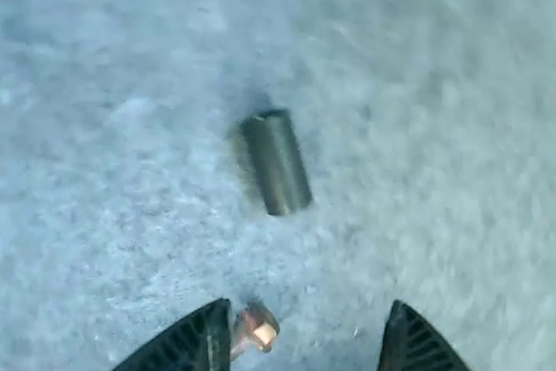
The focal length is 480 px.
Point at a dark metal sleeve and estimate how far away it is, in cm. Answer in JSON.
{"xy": [267, 130], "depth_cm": 15.9}
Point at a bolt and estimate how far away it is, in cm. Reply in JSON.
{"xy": [257, 328], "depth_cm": 18.2}
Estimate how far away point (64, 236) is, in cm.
17.0
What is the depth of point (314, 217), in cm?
19.0
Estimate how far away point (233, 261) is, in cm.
18.7
